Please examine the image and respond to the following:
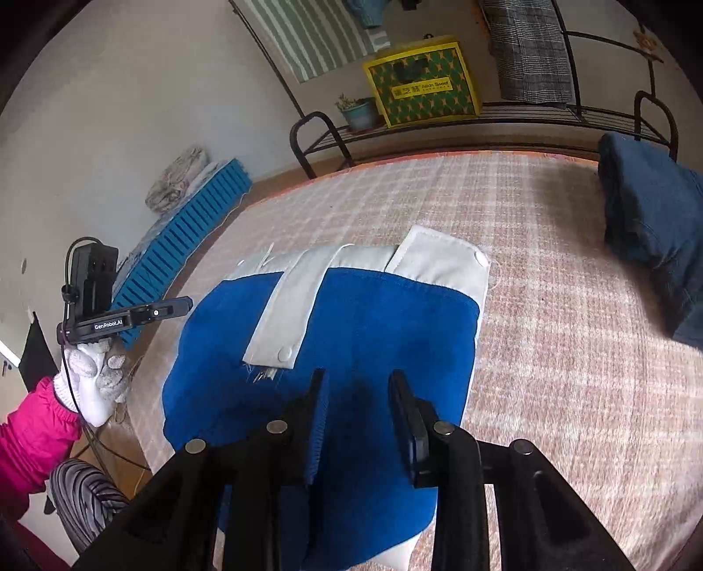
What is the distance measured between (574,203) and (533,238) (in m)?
0.099

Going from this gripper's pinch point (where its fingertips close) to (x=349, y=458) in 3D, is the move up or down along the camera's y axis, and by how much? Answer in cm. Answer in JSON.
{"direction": "down", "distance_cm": 5.1}

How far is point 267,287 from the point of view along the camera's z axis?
10.27 inches

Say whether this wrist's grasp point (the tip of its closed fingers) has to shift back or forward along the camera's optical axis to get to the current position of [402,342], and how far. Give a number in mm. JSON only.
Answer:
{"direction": "forward", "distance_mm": 44}

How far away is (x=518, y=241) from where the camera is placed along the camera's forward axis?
0.759ft

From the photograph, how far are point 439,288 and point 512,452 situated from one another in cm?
13.3

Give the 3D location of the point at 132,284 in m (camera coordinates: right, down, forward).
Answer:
(-1.470, -0.135, 1.336)

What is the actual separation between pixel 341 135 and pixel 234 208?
3.860 ft

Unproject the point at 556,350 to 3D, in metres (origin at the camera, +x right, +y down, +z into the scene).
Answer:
(0.154, 0.035, 0.161)

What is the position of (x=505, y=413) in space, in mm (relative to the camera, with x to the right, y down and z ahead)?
(105, 75, 156)

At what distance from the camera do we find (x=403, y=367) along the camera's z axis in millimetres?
163

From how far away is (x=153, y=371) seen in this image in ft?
1.427

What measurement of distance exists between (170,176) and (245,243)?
74.78 inches

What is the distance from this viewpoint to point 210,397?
0.211 meters

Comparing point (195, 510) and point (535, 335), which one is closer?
point (195, 510)

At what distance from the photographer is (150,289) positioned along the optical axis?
4.783 feet

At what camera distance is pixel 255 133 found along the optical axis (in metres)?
1.567

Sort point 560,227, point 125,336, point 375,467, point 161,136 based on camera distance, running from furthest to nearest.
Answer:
point 161,136, point 125,336, point 560,227, point 375,467

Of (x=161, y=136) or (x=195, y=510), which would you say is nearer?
(x=195, y=510)

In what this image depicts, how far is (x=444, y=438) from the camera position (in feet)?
0.230

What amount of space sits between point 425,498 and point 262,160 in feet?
7.214

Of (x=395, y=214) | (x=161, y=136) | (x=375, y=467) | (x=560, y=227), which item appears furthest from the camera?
(x=161, y=136)

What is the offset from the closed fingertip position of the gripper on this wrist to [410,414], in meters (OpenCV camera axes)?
(0.018, 0.000, -0.045)

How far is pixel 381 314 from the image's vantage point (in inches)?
7.42

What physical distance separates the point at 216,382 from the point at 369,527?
18.3cm

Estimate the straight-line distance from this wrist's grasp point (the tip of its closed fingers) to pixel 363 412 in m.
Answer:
0.039

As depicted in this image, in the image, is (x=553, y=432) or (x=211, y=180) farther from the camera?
(x=211, y=180)
